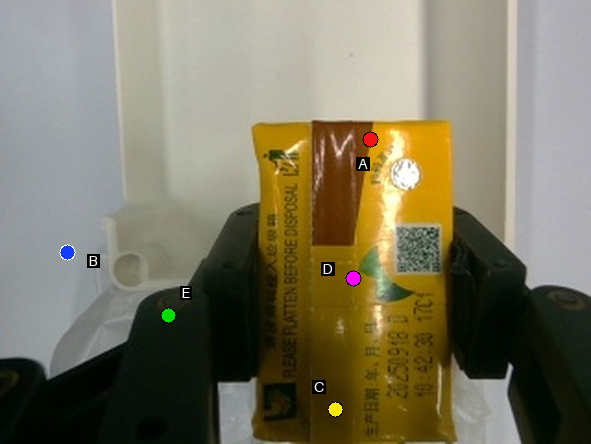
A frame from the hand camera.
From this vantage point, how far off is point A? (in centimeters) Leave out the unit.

8.2

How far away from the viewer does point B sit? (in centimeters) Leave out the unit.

27.6

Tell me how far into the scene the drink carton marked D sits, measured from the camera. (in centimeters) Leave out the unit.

8.2

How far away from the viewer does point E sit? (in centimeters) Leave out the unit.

6.8

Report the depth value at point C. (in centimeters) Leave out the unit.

8.3

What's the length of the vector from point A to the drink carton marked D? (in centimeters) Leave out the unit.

2.9

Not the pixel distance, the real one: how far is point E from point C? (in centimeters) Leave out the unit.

4.1

